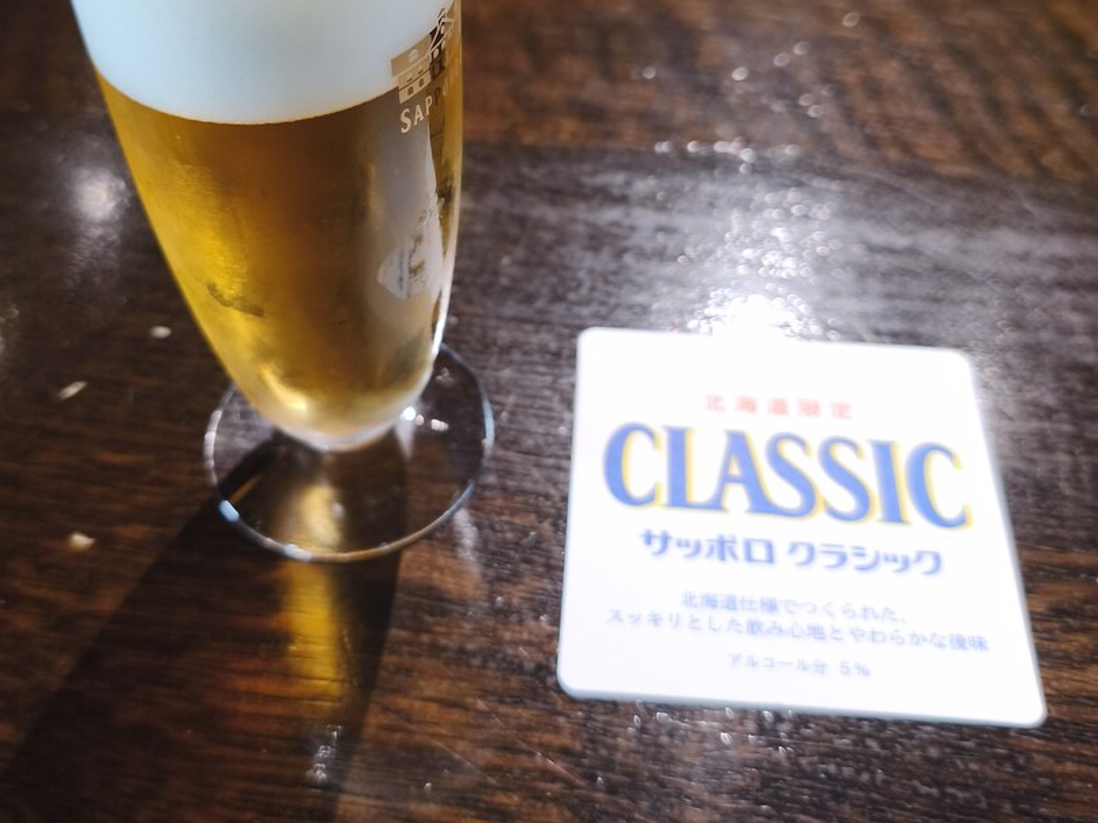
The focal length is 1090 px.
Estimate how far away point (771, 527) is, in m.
0.239
